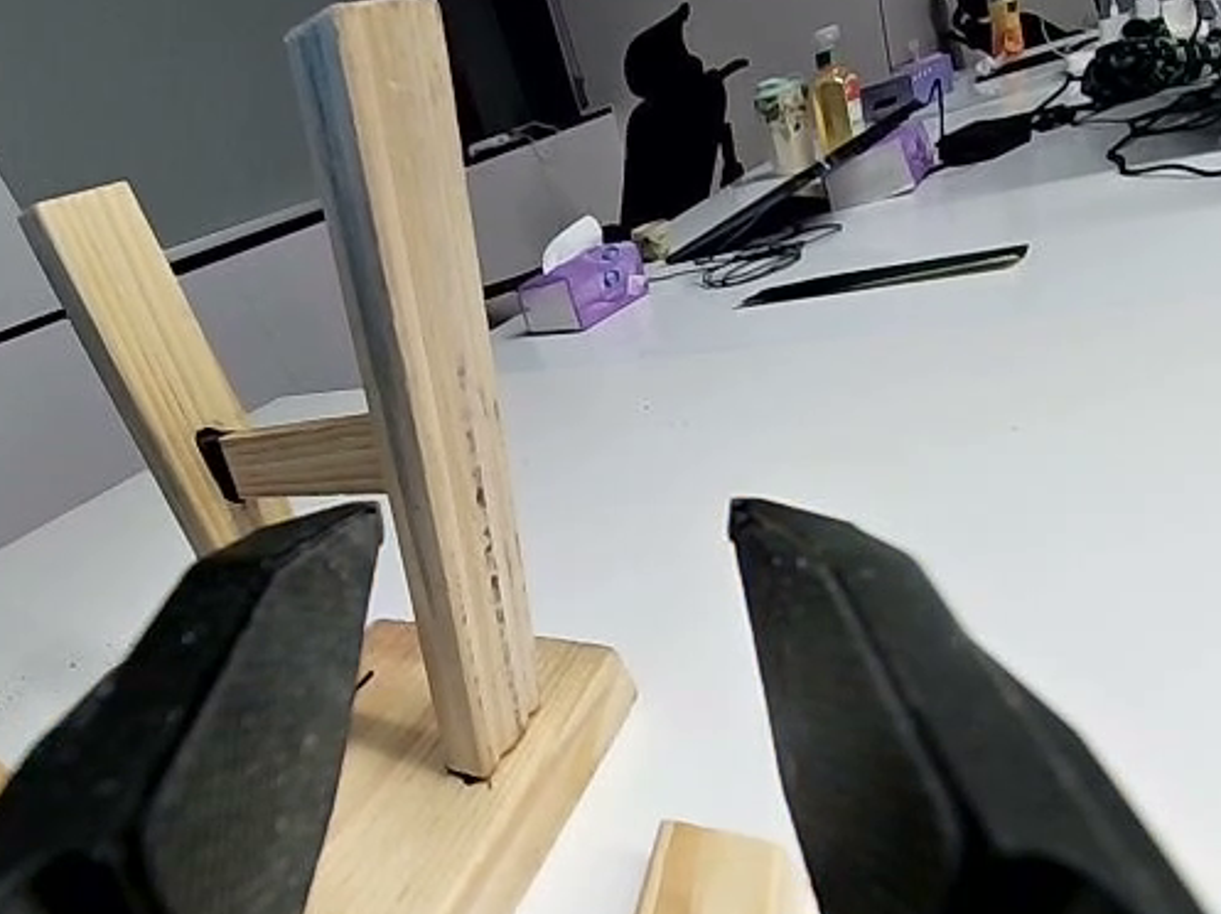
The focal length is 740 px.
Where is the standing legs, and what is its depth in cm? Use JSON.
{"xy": [423, 374], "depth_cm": 18.5}
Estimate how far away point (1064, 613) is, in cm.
24.4
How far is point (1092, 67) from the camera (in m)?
0.87
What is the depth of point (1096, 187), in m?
0.63
